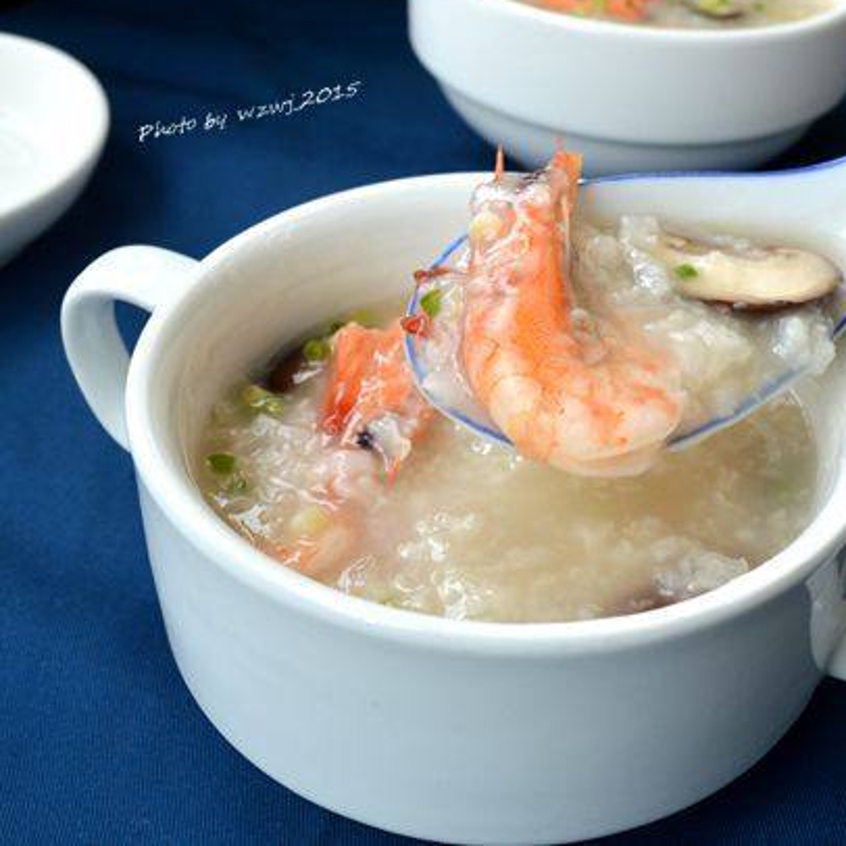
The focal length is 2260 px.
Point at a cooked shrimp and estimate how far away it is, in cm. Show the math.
Pixel: (544, 338)
Edge pixels: (486, 184), (611, 471)
Span in pixels = sqrt((611 - 486)**2 + (471 - 184)**2) = 313 px
True span ~ 4.8 cm
Distance from the camera = focal length * true span / span in pixels = 2260 * 4.8 / 313 = 34.7 cm
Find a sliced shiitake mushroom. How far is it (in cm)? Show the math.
Pixel: (747, 274)
Edge pixels: (651, 251), (838, 284)
Span in pixels = sqrt((838 - 651)**2 + (284 - 251)**2) = 190 px
True span ~ 3.1 cm
Distance from the camera = focal length * true span / span in pixels = 2260 * 3.1 / 190 = 36.9 cm
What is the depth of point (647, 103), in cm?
47.7
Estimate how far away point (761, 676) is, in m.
0.330
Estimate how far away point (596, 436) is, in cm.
33.7
